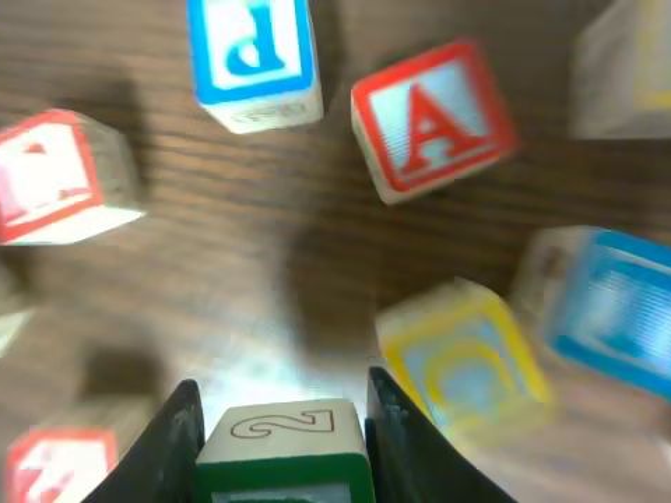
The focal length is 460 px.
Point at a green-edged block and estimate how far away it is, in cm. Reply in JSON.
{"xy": [283, 454], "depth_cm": 7.5}
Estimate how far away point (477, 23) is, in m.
0.133
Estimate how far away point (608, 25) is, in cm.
11.2
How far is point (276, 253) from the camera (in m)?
0.145
